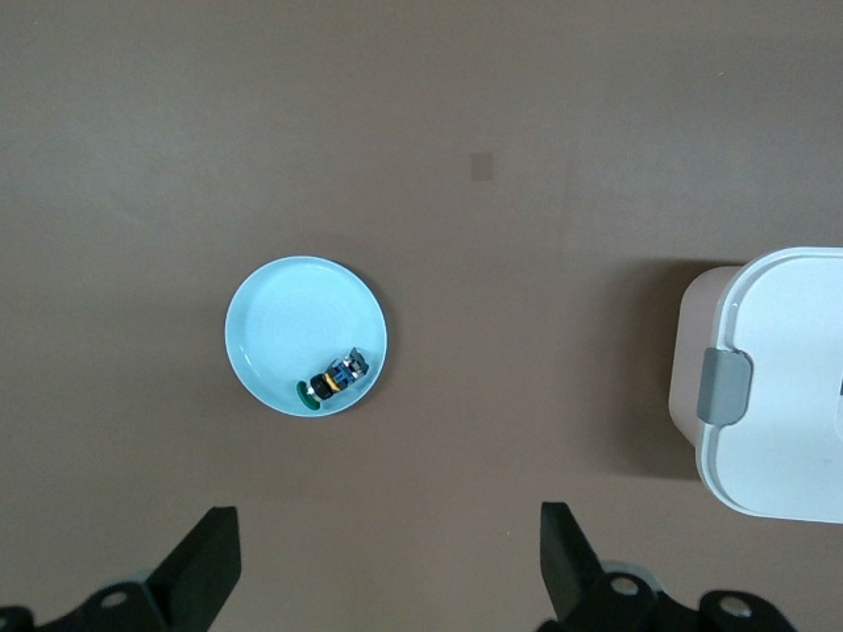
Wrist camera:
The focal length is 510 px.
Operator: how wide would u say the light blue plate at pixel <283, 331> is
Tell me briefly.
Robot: The light blue plate at pixel <283, 331>: about 7.4 inches.
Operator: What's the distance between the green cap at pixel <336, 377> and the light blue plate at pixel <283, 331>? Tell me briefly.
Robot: Roughly 3.5 inches.
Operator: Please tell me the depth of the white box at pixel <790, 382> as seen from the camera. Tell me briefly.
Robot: Around 16.8 inches.
